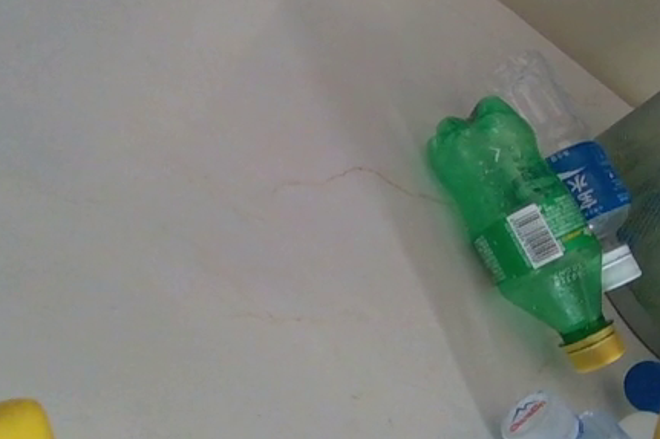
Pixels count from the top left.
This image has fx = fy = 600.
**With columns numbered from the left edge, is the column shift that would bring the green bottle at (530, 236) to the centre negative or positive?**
Negative

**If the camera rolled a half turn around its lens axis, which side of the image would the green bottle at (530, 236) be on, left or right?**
Left

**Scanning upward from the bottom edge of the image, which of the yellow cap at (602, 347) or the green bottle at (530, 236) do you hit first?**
The yellow cap

